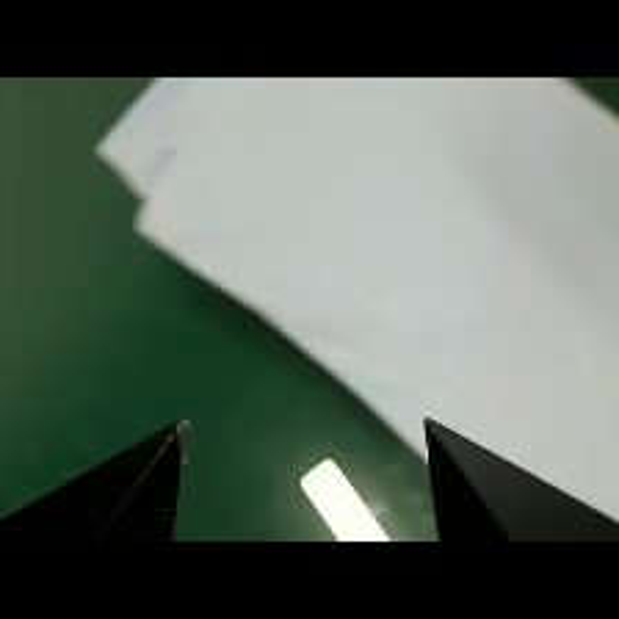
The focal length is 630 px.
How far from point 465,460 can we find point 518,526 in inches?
1.09

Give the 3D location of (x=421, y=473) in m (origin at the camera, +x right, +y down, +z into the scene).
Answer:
(0.090, 0.076, 0.372)

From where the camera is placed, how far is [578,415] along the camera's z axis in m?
0.347

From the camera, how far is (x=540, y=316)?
35.6cm

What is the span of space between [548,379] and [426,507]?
10.0cm

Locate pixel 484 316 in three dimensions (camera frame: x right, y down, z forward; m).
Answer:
(0.125, -0.016, 0.366)

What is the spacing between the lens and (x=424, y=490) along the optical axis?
1.216 ft

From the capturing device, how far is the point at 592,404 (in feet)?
1.133

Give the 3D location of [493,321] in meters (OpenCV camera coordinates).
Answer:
(0.129, -0.013, 0.364)

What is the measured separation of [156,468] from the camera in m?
0.143

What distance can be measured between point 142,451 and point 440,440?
0.070 m

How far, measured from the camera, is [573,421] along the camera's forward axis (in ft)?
1.143

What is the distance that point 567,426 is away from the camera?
349 mm

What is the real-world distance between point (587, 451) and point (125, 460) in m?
0.291

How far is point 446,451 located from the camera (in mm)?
143

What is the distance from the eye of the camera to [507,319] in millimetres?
362
